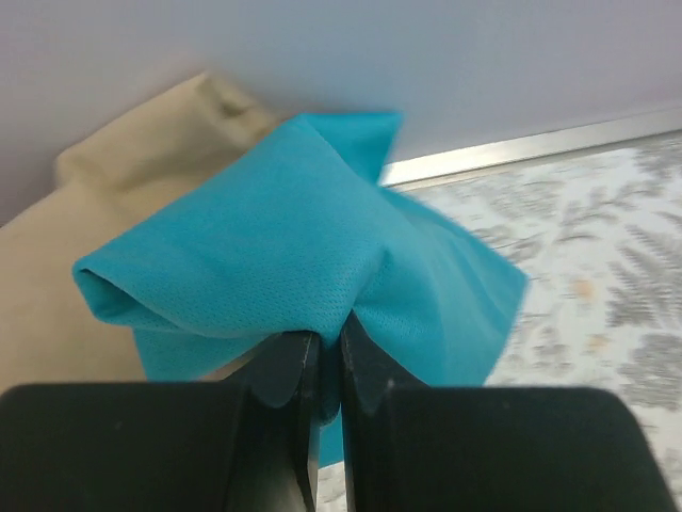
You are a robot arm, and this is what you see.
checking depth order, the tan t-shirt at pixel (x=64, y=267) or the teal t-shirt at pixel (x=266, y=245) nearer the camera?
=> the teal t-shirt
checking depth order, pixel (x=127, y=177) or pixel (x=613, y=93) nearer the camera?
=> pixel (x=127, y=177)
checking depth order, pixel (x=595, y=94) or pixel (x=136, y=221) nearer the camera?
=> pixel (x=136, y=221)
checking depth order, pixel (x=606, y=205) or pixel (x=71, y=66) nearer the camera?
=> pixel (x=71, y=66)
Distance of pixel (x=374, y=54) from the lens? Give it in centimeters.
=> 22.4cm
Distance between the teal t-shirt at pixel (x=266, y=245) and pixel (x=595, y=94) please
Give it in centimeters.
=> 32.2cm
